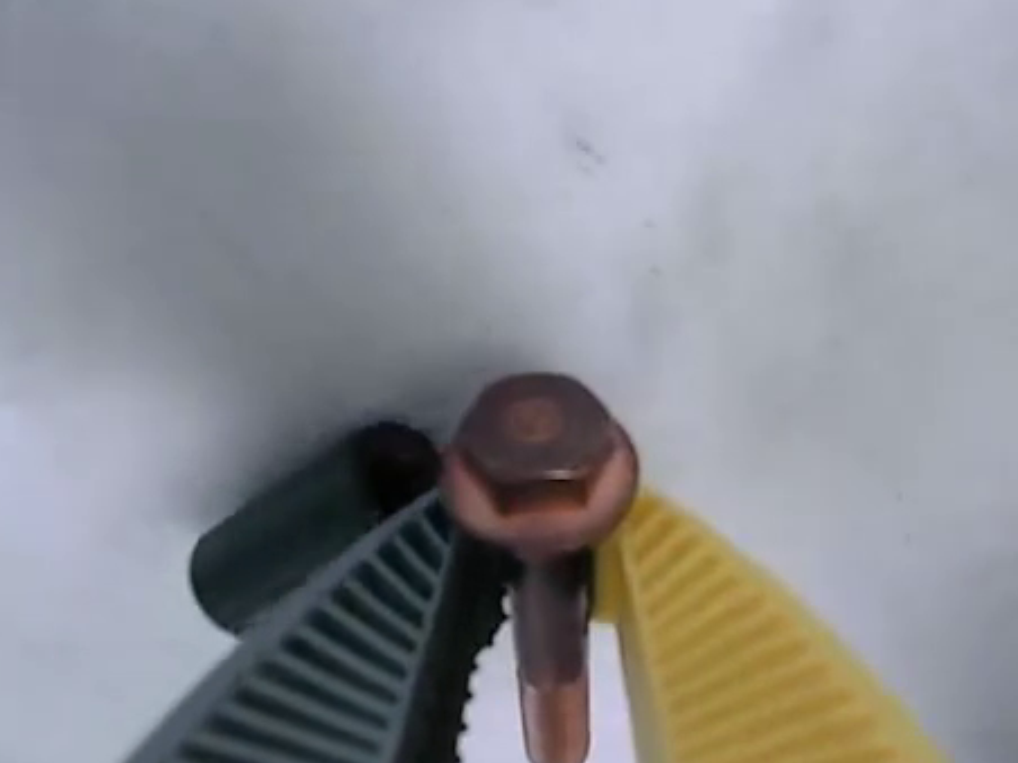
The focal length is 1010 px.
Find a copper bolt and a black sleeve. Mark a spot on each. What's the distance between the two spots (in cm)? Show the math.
Copper bolt: at (539, 471), depth ≈ 10.9 cm
Black sleeve: at (296, 521), depth ≈ 13.0 cm
Gap in the image plane ≈ 3.3 cm
Depth gap = 13.0 - 10.9 = 2.1 cm
Distance = √(gap in the image plane² + depth gap²) = √(3.3² + 2.1²) = 3.9 cm
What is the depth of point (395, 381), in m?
0.132
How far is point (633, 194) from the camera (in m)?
0.112
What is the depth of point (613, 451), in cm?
11.3
